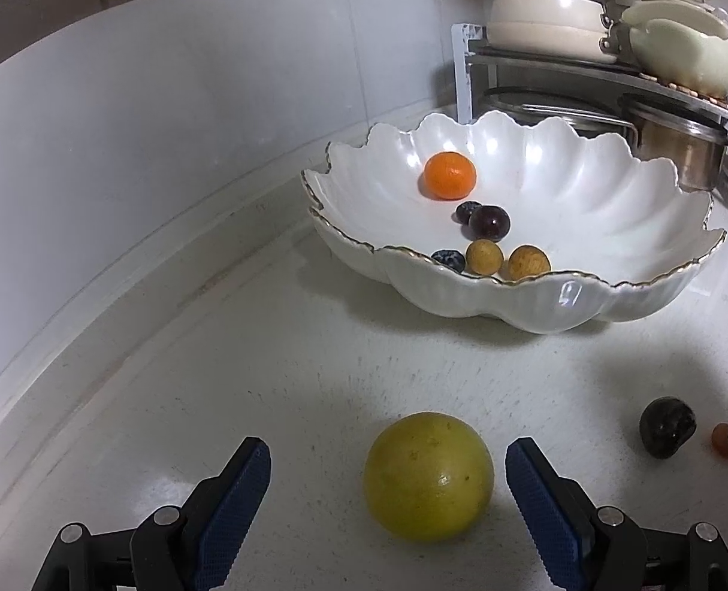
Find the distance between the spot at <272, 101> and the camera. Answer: 28.9 cm
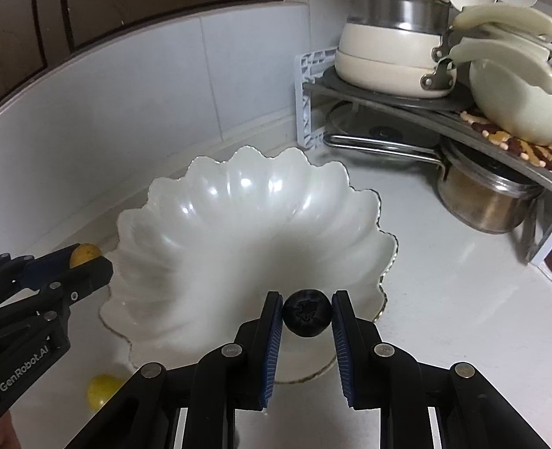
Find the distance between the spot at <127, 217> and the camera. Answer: 27.3 cm
